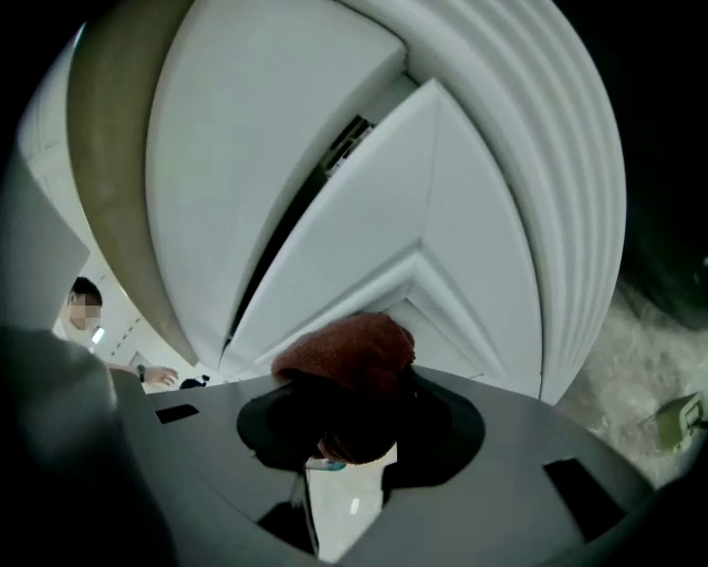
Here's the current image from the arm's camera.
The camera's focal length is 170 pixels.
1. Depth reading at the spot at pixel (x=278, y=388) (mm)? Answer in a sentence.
It's about 70 mm away.
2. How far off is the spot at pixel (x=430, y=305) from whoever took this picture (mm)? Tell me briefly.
Depth: 94 mm.
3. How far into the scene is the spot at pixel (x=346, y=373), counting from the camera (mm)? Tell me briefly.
Maybe 81 mm.
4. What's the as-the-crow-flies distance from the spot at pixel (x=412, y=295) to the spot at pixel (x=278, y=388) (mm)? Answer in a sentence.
I get 87 mm.
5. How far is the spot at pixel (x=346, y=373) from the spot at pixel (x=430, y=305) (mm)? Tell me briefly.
Straight line: 61 mm.
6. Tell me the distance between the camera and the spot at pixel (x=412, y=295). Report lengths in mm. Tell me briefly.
Approximately 94 mm.
